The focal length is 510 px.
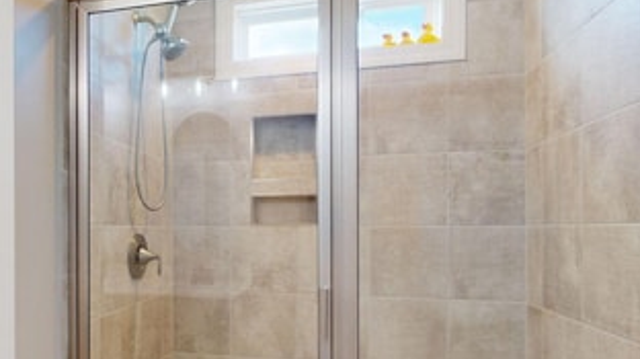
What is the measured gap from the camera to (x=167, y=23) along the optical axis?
176 cm

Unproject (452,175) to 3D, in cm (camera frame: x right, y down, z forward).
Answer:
(46, 0, 213)

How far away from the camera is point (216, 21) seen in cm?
179

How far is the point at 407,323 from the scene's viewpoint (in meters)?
2.05

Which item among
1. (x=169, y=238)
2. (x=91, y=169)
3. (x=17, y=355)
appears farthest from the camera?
(x=169, y=238)

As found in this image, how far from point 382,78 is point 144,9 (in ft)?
2.83

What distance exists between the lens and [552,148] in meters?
1.99

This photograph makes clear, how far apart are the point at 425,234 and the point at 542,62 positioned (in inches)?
27.8

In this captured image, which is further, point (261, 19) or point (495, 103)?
point (495, 103)

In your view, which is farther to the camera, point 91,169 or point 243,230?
point 243,230

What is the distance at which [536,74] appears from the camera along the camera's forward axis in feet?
6.85

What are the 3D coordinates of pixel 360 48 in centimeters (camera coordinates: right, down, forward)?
(9, -37, 158)

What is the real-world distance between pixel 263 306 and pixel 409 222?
63cm

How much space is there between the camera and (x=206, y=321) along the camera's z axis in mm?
2004

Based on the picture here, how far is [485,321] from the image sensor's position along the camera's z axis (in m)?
2.10

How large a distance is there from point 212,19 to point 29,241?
38.1 inches

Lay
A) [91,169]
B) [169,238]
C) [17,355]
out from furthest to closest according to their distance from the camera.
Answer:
1. [169,238]
2. [91,169]
3. [17,355]

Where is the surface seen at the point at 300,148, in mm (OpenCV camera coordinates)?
(-85, -98, 1779)

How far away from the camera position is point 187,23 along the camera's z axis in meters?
1.79

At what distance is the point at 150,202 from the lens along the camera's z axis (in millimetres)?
1867

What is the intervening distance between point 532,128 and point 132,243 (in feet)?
4.89

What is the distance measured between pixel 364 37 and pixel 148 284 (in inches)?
44.5

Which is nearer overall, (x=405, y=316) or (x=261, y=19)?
(x=261, y=19)
